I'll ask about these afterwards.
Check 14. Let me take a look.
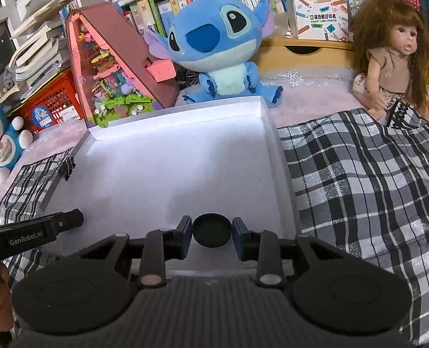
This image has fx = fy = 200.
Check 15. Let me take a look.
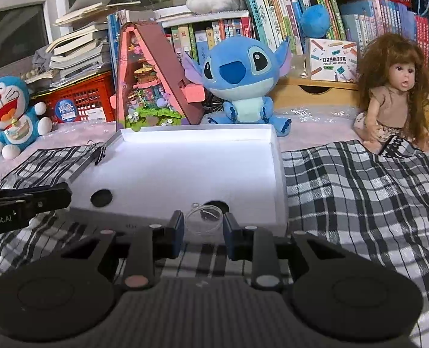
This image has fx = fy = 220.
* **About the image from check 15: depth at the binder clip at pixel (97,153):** 35.6 centimetres
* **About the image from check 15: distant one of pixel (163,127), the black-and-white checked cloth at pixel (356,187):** pixel (163,127)
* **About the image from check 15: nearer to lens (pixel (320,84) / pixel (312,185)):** pixel (312,185)
